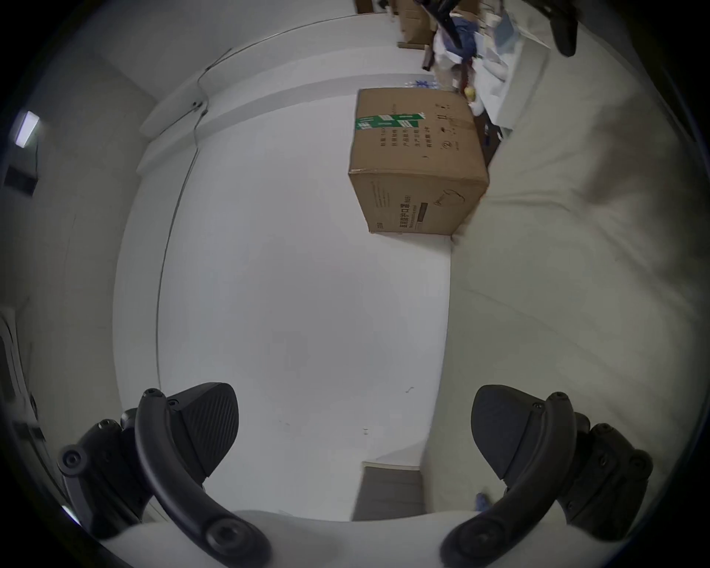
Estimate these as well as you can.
the point at (190,304) depth estimate: 59.0 in
distant one of the point at (448,217), the point at (386,338): the point at (386,338)
more distant of the point at (371,344) / the point at (512,196): the point at (371,344)
